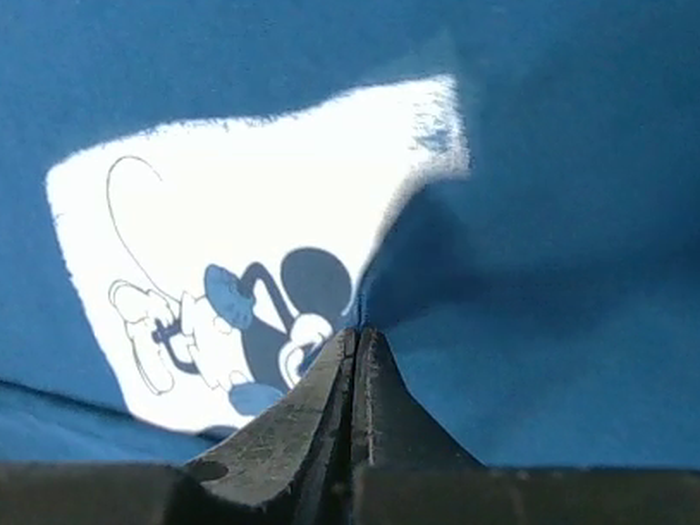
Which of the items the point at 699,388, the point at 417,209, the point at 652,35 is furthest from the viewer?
the point at 417,209

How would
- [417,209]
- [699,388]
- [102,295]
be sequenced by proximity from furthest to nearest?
[102,295], [417,209], [699,388]

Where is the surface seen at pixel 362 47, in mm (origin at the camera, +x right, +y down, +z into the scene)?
(3, -55, 172)

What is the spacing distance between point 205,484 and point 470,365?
0.428 feet

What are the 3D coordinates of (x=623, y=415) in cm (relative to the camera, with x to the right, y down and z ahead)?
(7.1, 4.0, 17.1)

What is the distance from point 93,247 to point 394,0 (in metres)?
0.16

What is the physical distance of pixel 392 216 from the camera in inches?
7.33

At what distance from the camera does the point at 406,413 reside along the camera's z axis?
0.10 m

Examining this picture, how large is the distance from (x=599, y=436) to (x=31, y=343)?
255mm

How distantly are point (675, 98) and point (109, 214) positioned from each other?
193mm

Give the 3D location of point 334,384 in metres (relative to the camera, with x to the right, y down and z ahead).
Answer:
(-0.002, 0.020, 0.110)

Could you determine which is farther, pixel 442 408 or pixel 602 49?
pixel 442 408

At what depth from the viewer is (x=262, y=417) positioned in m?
0.10

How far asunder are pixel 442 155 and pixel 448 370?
0.06 m

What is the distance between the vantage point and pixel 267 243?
21.5 centimetres

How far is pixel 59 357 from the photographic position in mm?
308

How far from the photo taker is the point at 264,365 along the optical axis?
0.779 ft

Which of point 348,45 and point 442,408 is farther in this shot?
point 442,408

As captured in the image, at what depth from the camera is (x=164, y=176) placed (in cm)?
22.8

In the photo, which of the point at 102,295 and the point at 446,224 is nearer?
the point at 446,224

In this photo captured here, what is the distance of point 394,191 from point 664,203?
2.70 inches

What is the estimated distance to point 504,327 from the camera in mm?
180

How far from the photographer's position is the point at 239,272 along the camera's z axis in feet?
0.74
